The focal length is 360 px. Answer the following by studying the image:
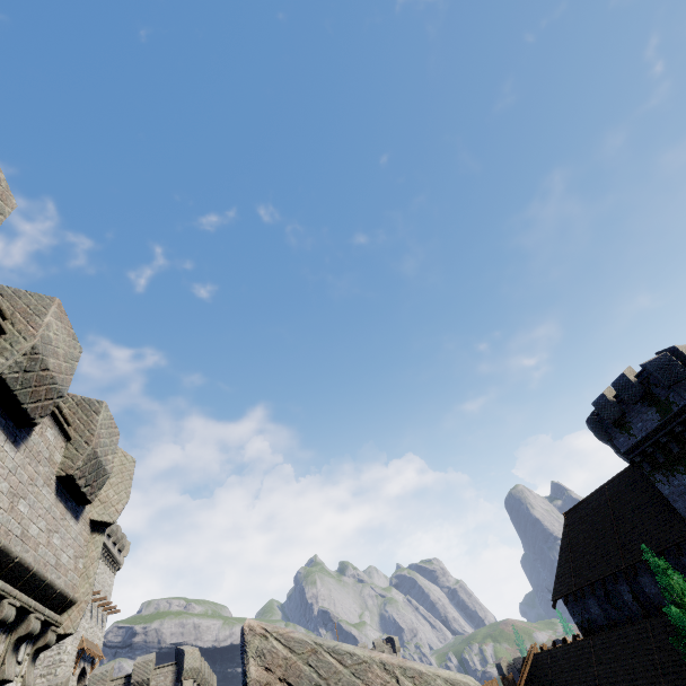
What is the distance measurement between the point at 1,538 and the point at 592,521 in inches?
1501

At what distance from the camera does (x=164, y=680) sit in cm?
2833

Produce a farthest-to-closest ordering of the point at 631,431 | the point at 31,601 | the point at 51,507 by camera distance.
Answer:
the point at 631,431 > the point at 51,507 > the point at 31,601

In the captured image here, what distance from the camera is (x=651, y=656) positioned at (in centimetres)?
2279

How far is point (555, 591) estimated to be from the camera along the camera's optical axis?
3232 cm

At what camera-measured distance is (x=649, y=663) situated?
22.7 meters

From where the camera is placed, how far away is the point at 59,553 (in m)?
7.06

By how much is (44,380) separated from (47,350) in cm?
51

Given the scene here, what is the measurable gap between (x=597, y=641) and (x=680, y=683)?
7.16 m

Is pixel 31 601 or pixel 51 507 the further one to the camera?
pixel 51 507

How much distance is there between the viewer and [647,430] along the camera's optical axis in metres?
23.9

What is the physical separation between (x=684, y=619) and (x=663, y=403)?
38.0 feet

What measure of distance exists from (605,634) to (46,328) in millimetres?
37982

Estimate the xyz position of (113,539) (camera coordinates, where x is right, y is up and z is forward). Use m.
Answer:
(-27.45, -23.41, 43.12)

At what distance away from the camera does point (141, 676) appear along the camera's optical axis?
27923 mm

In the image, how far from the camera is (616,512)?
28451mm

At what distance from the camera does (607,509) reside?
2954cm

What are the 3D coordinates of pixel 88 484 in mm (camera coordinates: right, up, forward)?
(-5457, -3018, 7707)

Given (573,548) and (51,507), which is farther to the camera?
(573,548)

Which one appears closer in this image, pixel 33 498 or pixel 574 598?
pixel 33 498

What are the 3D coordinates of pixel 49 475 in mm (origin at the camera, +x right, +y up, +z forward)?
(-5562, -2494, 6788)

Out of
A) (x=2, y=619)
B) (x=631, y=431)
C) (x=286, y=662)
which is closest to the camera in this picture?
(x=286, y=662)

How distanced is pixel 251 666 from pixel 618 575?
35.6 m
